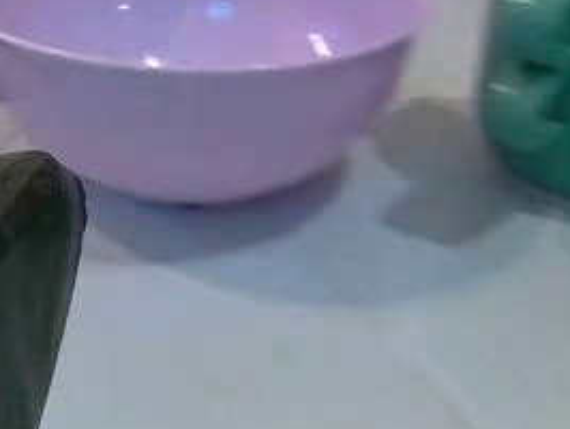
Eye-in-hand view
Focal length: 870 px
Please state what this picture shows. The picture shows a glossy light purple bowl on a pale surface, with part of a green object to the right and a dark gripper finger at the left edge.
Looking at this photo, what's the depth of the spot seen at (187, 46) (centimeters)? Estimated at 31.5 cm.
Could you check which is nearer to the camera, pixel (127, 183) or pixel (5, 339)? Pretty sure it's pixel (5, 339).
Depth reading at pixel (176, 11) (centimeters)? Around 31.6 cm.
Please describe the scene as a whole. A shiny lilac bowl stands on a pale tabletop, partly cut off by the top of the view. Part of a glossy green object is visible at the right, and a dark gripper finger enters from the left. Soft grey shadows fall across the surface beneath and between the objects.
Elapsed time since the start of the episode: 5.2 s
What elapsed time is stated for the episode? 5.2 seconds
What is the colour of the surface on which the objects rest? The surface is white, with a slightly bluish tint.
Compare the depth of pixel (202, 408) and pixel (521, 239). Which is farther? Pixel (521, 239) sits farther back.
